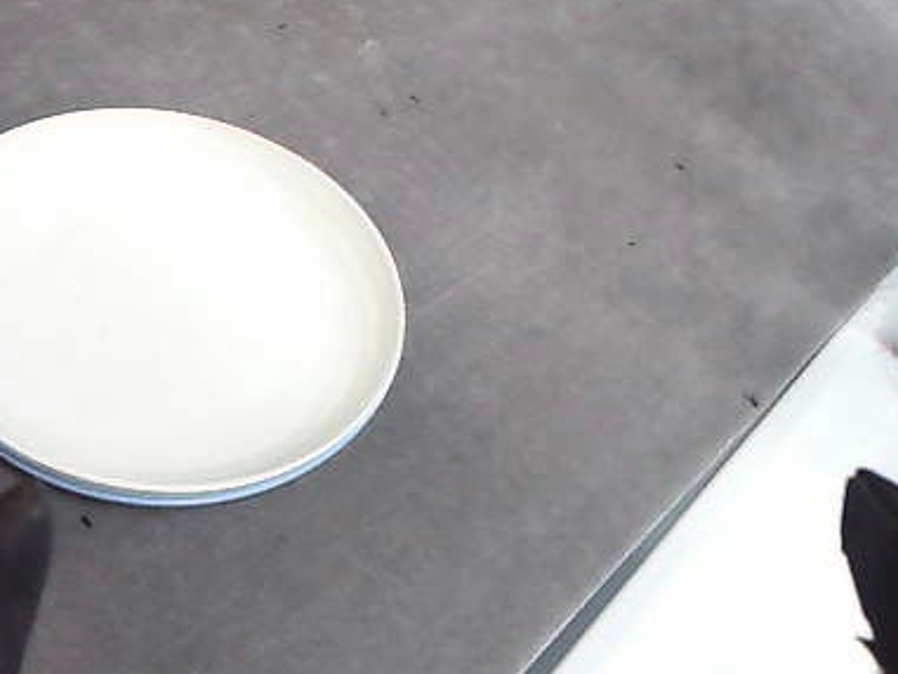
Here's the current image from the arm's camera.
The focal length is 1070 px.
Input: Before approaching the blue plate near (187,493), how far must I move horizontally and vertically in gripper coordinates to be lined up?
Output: Left 10.2 cm, then down 16.2 cm
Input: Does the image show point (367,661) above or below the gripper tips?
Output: Below
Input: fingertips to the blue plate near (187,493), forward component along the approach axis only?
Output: ~24.8 cm
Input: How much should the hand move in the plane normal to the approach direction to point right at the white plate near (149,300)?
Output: Left 13.5 cm, then down 11.8 cm
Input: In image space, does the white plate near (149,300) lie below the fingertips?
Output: No
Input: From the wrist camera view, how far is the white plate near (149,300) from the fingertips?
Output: ~37.9 cm
